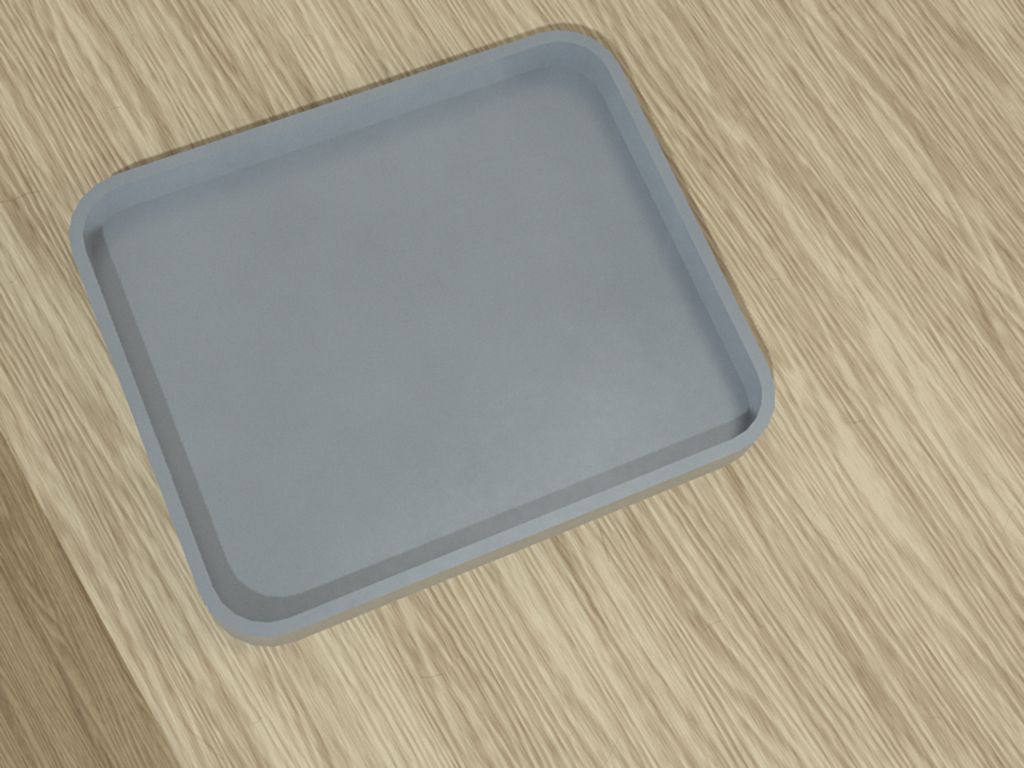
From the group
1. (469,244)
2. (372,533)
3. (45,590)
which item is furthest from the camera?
(45,590)

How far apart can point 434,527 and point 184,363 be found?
122 millimetres

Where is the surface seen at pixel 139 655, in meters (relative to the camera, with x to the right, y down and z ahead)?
(-0.143, 0.104, 0.596)

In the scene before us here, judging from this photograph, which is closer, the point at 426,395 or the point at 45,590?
the point at 426,395

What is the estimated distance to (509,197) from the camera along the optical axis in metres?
0.667

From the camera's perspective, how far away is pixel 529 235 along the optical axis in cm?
66.2

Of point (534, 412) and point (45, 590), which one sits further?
point (45, 590)

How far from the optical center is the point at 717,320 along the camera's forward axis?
0.652m

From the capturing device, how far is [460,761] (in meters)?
0.595

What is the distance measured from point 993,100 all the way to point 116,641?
1.474 feet

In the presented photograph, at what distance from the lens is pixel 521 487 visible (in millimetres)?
628

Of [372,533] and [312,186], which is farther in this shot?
[312,186]

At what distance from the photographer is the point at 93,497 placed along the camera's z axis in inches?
24.15

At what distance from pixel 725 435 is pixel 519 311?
10.0cm

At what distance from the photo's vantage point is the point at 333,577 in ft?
2.000

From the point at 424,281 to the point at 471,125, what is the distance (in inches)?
2.99

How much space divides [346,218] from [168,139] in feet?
0.277

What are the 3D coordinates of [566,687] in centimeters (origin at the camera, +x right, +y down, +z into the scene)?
(2.1, 11.9, 60.8)

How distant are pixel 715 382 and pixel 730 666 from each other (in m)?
0.117

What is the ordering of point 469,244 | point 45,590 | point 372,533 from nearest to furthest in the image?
point 372,533, point 469,244, point 45,590

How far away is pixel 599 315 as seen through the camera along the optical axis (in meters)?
0.654

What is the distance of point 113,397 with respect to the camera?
0.627 metres

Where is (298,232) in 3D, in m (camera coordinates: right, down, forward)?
(-0.090, -0.064, 0.653)
